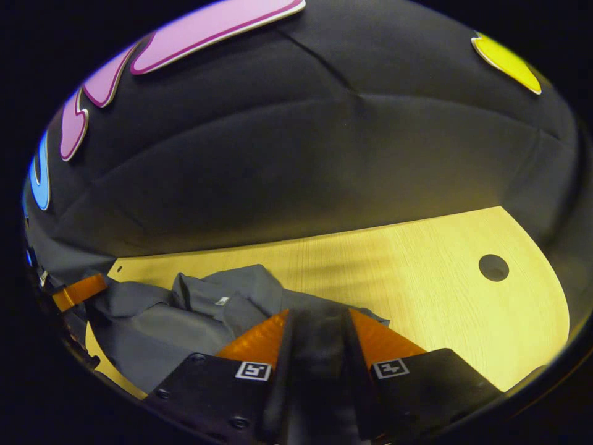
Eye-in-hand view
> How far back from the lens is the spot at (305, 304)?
23.2 cm
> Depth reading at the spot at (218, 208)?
25.5 cm
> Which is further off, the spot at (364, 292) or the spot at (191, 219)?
the spot at (191, 219)
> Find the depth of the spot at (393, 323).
18.6 cm
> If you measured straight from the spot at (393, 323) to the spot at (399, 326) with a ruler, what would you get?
1.0 cm
